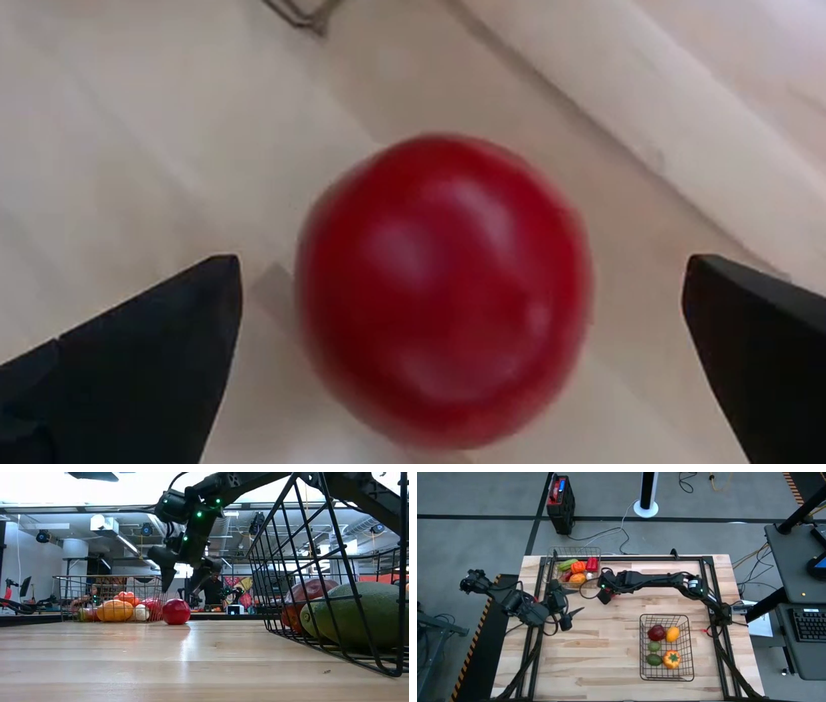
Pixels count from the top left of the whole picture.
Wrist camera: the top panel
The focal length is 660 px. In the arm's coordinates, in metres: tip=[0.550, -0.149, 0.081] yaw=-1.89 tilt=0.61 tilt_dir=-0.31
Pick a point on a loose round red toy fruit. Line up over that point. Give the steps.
Loose round red toy fruit: at (445, 289)
Spot straight below the gripper: (471, 298)
Gap right in the image ≈ -0.005 m
Gap up in the image ≈ 0.002 m
Image right, in the arm's axes = (cos(yaw), sin(yaw)) = (cos(-1.89), sin(-1.89)) = (-0.314, -0.949)
Image up, in the arm's axes = (-sin(yaw), cos(yaw)) = (0.949, -0.314)
Move = gap right * image right + gap up * image up = -0.005 * (-0.314, -0.949) + 0.002 * (0.949, -0.314) = (0.003, 0.004) m
New position = tip + move = (0.550, -0.149) + (0.003, 0.004) = (0.553, -0.145) m
Distance to move = sqrt(0.003^2 + 0.004^2) = 0.005 m
Already lined up (within 0.02 m)? 0.005 < 0.02, so yes
